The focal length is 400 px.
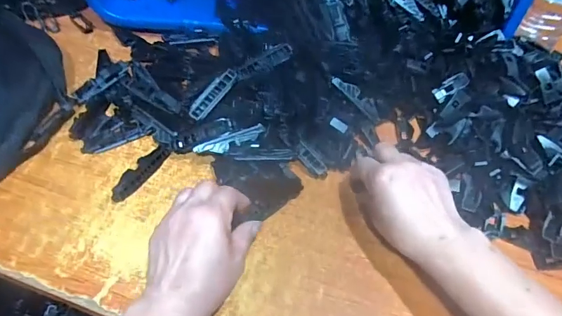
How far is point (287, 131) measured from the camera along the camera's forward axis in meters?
0.47

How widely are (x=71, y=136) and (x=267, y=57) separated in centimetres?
25.2

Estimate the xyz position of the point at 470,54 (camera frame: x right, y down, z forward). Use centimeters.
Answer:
(24.5, -13.4, 51.9)

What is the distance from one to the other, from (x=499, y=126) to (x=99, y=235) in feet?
1.51

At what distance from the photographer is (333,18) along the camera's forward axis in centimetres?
53.5

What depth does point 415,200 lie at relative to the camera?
35.0cm

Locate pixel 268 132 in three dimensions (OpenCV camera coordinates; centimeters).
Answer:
(-1.4, -2.9, 46.0)

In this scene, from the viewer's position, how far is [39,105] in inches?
18.75

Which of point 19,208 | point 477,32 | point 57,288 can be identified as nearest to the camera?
point 57,288

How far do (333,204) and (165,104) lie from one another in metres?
0.23

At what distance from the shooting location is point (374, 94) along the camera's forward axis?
1.730 ft

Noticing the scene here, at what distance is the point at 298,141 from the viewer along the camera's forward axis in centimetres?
46.6

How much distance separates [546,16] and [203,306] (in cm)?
63.3

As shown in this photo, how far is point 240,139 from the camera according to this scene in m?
0.45

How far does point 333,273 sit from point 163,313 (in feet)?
0.55

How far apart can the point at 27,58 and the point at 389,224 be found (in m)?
0.47

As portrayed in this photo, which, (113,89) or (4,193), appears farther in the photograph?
(113,89)

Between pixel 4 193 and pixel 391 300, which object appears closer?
pixel 391 300

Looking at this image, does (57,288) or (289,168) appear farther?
(289,168)

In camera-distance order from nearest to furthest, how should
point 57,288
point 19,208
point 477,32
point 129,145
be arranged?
1. point 57,288
2. point 19,208
3. point 129,145
4. point 477,32

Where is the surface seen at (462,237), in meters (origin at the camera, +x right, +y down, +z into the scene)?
(0.149, 0.065, 0.328)

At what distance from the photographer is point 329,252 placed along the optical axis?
40.4 cm

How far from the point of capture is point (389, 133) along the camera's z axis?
516mm
